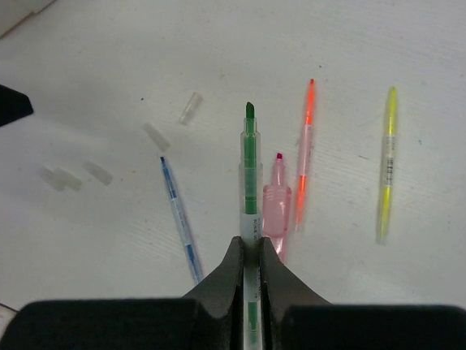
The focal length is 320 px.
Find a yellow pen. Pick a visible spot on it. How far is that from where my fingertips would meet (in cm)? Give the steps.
Where the fingertips would meet: pixel (253, 238), depth: about 14.9 cm
Yellow pen: pixel (391, 117), depth: about 28.9 cm
Ahead = object depth - fingertip depth = 28.9 - 14.9 = 14.0 cm
Right of the fingertips: about 12.5 cm
Down from the fingertips: about -9.3 cm
Straight-line distance = sqrt(ahead^2 + right^2 + down^2) = sqrt(14.0^2 + 12.5^2 + (-9.3)^2) = 20.9 cm
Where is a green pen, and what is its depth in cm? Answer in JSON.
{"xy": [251, 166], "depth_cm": 12.5}
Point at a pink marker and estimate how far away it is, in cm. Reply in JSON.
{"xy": [278, 192], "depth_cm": 29.7}
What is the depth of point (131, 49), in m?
0.332
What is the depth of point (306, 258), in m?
0.304
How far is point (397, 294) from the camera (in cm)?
29.2
